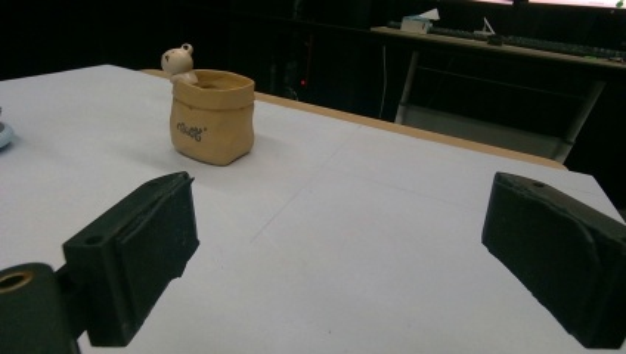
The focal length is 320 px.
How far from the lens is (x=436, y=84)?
65.69 inches

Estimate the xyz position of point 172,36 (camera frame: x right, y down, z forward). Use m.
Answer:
(-0.621, -0.624, 1.413)

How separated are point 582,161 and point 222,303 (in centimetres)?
186.5

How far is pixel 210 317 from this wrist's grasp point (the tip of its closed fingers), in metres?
0.11

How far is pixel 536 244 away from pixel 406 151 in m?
0.33

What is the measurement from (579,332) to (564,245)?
0.02 metres

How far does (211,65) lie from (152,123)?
121.2cm

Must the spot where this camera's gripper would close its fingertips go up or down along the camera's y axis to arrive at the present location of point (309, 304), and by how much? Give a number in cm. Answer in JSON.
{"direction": "down", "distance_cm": 6.8}

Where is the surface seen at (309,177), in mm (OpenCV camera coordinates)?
(-3, 1, 318)

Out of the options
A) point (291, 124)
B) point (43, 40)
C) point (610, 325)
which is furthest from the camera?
point (43, 40)

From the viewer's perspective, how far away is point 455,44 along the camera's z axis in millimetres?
1008

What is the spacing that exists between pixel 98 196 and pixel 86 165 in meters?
0.06

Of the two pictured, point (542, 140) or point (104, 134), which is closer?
point (104, 134)

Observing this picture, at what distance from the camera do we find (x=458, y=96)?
5.429 ft

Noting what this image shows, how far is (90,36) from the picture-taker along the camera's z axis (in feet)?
4.06

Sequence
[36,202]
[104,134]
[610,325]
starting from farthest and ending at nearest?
[104,134], [36,202], [610,325]

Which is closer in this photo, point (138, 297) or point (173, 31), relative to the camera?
point (138, 297)

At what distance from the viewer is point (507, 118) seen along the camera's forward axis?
62.69 inches

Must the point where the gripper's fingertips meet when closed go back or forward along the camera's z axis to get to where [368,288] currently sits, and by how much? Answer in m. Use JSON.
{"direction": "forward", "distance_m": 0.090}

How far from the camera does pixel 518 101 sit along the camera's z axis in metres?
1.54

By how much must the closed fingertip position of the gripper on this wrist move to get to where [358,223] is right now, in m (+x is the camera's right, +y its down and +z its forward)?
(0.028, 0.031, 0.148)

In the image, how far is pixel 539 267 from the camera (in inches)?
3.13

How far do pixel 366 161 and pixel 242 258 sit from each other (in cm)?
19.6

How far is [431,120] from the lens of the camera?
1659 mm

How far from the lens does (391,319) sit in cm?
18.4

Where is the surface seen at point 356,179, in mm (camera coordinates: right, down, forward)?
(44, 2, 323)

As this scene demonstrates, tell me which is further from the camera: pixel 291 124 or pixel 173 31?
pixel 173 31
